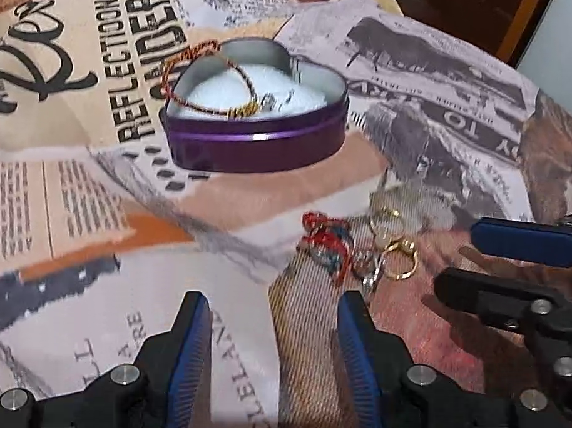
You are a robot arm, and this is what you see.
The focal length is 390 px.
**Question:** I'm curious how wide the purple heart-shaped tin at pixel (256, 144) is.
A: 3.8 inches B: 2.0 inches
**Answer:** A

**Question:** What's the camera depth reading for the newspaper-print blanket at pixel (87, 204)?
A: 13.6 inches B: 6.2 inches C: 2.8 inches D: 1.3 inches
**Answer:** B

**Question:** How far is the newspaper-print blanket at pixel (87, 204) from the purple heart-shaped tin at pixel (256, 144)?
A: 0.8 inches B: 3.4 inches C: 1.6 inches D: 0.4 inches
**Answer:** B

